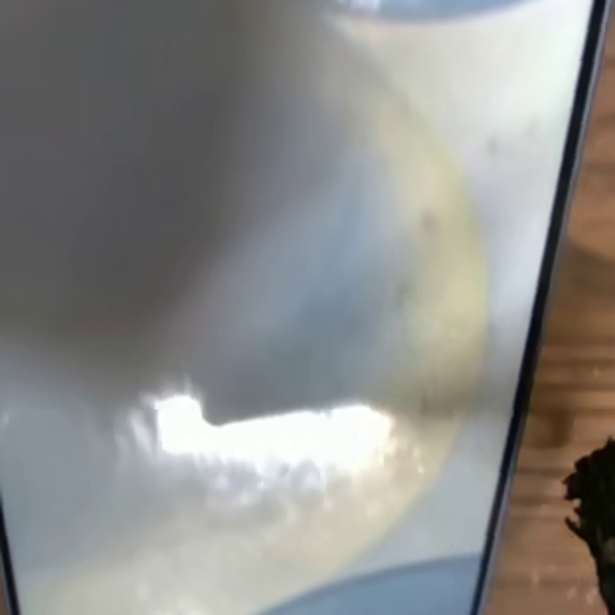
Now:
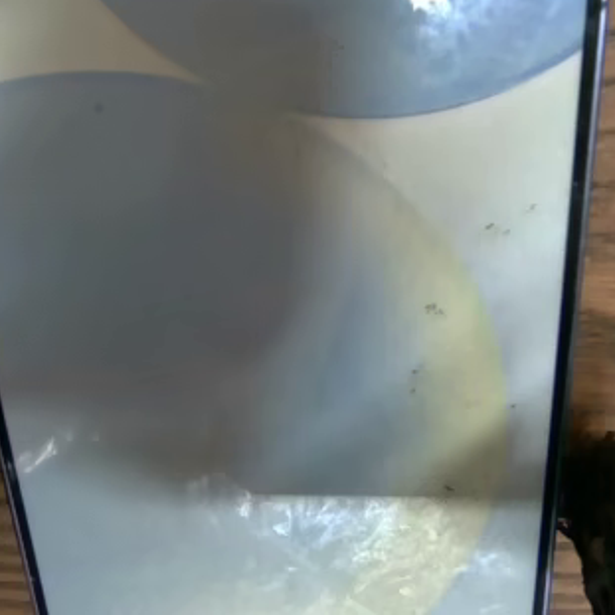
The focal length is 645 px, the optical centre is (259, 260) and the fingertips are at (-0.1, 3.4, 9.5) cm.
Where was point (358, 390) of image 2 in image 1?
[345, 301]
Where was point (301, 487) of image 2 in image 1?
[275, 400]
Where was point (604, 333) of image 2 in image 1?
[577, 263]
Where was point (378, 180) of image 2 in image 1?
[385, 86]
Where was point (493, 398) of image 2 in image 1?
[475, 317]
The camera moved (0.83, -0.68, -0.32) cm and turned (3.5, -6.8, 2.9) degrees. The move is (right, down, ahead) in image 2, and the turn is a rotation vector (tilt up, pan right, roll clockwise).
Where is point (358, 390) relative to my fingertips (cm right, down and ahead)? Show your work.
Match in image 1: (345, 301)
Lens distortion: small
With the camera's turn undone = (345, 301) rotated by (-3.5, 6.8, -2.9) degrees = (428, 336)
Shift in x = 428 − 358 = 70 px
Pixels from centre = 428 − 259 = 169 px
Depth = (focal length × move right − pixels from centre × move ahead) ÷ shift = (645 × 0.83 − 169 × (-0.32)) ÷ 70 = (535.35 − (-54.08)) ÷ 70 = 589.43 ÷ 70 = 8.4 cm
Right of the camera = (x − centre x) × depth ÷ focal length = (358 − 259) × 8.4 ÷ 645 = 1.3 cm
Down from the camera = (y − centre y) × depth ÷ focal length = (390 − 260) × 8.4 ÷ 645 = 1.7 cm
Offset = (right, down, depth) − fingertips = (1.3, 1.7, 8.4) − (-0.1, 3.4, 9.5) = (1.4, -1.7, -1.1) cm
Between the fingers? no
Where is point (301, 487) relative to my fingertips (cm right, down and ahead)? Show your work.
Match in image 1: (275, 400)
Lens distortion: small
With the camera's turn undone = (275, 400) rotated by (-3.5, 6.8, -2.9) degrees = (361, 441)
Shift in x = 361 − 301 = 60 px
Pixels from centre = 361 − 259 = 102 px
Depth = (focal length × move right − pixels from centre × move ahead) ÷ shift = (645 × 0.83 − 102 × (-0.32)) ÷ 60 = (535.35 − (-32.64)) ÷ 60 = 567.99 ÷ 60 = 9.5 cm
Right of the camera = (x − centre x) × depth ÷ focal length = (301 − 259) × 9.5 ÷ 645 = 0.6 cm
Down from the camera = (y − centre y) × depth ÷ focal length = (487 − 260) × 9.5 ÷ 645 = 3.3 cm
Offset = (right, down, depth) − fingertips = (0.6, 3.3, 9.5) − (-0.1, 3.4, 9.5) = (0.7, -0.1, 0.0) cm
Between the fingers? yes
